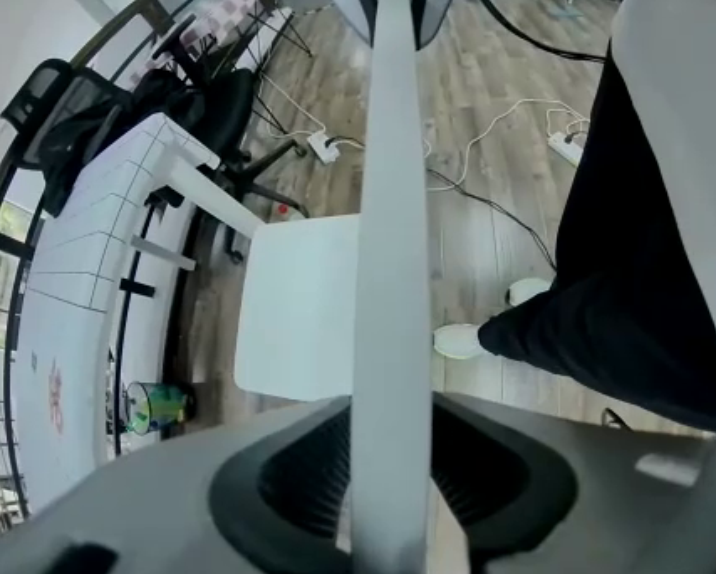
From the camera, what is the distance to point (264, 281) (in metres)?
0.548

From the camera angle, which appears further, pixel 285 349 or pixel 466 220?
pixel 466 220

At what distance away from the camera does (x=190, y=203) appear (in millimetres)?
1243

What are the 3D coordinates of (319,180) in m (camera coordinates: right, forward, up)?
(-0.188, 1.145, 0.505)

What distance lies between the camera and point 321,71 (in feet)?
4.561

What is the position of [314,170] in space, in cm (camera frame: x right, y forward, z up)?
(-22.0, 117.1, 57.1)

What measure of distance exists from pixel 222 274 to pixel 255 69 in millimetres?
1631

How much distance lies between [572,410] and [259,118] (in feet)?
7.245

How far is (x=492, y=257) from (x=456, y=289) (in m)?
0.178

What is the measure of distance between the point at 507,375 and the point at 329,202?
3.237 feet

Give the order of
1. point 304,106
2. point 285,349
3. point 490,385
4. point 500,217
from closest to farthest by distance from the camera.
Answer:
point 285,349 < point 490,385 < point 500,217 < point 304,106

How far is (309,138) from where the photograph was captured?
119.4cm

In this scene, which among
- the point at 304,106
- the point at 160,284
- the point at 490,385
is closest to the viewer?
the point at 490,385

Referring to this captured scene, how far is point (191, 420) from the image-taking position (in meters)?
1.061

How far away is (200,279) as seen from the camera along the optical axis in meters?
1.231

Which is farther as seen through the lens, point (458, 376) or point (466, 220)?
point (466, 220)

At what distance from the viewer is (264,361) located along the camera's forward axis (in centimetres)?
51.2

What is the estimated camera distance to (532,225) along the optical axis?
2.669ft

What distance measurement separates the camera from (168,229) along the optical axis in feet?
4.060

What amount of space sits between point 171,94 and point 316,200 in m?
0.745

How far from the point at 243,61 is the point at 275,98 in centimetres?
54.6

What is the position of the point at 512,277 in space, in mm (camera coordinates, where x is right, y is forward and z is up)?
(544, 803, 30)

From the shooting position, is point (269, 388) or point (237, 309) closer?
point (269, 388)
